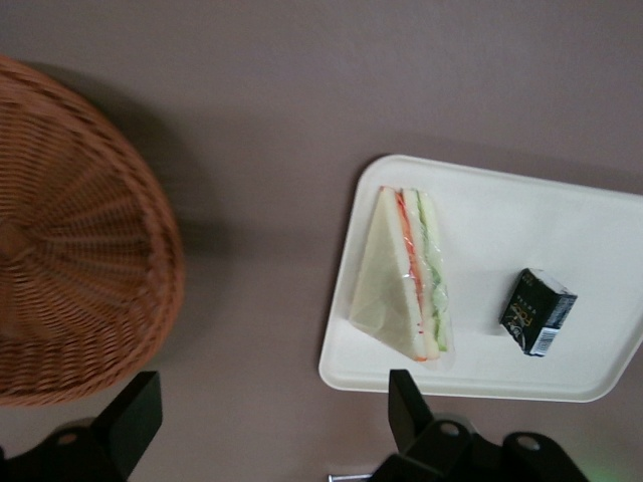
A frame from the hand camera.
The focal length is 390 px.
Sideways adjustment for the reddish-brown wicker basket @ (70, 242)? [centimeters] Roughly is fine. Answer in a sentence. With respect to the gripper tips, the lateral displacement of the reddish-brown wicker basket @ (70, 242) is 20 cm left.
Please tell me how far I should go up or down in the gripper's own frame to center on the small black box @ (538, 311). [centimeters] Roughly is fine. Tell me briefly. Go 5 cm down.
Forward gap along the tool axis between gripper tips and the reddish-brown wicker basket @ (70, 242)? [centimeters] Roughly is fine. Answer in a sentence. The fingertips would draw level with the reddish-brown wicker basket @ (70, 242) after a forward move of 17 cm.
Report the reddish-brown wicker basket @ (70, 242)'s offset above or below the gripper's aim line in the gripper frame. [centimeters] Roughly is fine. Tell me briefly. Shift 3 cm up.
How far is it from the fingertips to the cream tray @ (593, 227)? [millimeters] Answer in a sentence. The straight-line distance between the gripper tips and the cream tray @ (593, 227) is 379 mm.
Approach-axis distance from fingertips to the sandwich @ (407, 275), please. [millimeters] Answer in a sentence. Along the gripper's pointing direction, the sandwich @ (407, 275) lies ahead of the fingertips by 159 mm.
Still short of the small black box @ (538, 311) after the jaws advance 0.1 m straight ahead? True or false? True.
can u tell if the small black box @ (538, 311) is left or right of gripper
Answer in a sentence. Relative to the end effector, the small black box @ (538, 311) falls on the right.
